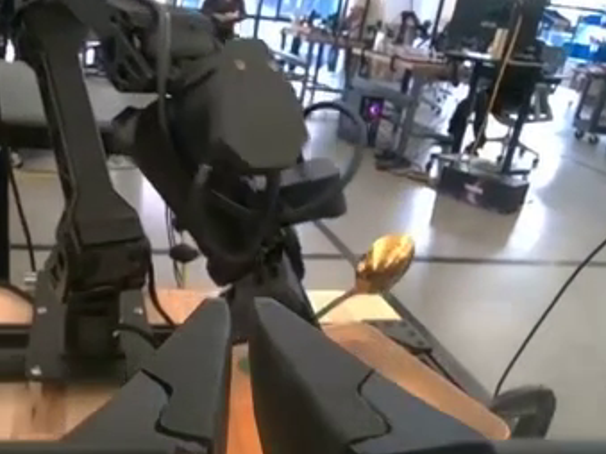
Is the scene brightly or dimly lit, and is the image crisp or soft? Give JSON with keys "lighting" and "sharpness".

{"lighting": "bright", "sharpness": "soft"}

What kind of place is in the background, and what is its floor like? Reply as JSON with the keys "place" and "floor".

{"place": "open workspace with desks and chairs", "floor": "smooth, shiny grey"}

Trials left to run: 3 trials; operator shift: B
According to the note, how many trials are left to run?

3 trials

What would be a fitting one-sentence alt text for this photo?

A black robot arm holds a shiny gold spoon above a work surface in a large, open room.

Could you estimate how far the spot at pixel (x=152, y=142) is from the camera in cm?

36.9

